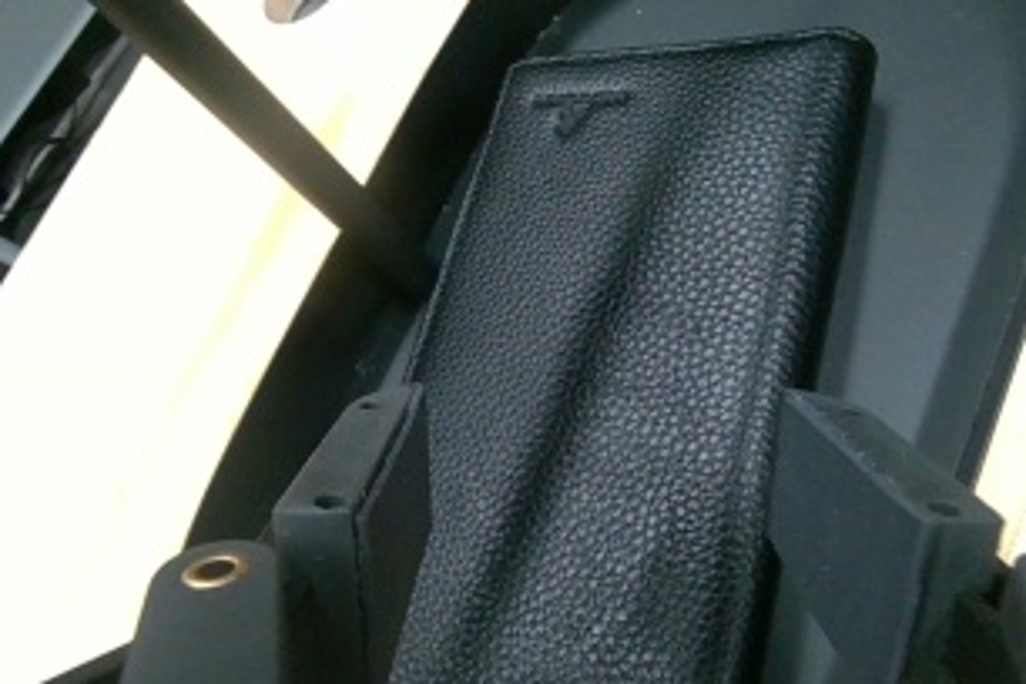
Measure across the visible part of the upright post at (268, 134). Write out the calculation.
True span: about 1.1 cm
Endpoints: (252, 152), (289, 113)
Span in pixels = sqrt((289 - 252)^2 + (152 - 113)^2) = 54 px
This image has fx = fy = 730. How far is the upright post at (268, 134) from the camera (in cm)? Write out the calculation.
Distance from the camera = focal length * true span / span in pixels = 730 * 1.1 / 54 = 14.9 cm
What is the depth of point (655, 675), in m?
0.137
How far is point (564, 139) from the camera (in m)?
0.191
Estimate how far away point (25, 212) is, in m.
1.432
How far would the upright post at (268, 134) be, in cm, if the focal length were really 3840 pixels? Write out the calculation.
Distance from the camera = focal length * true span / span in pixels = 3840 * 1.1 / 54 = 78.2 cm
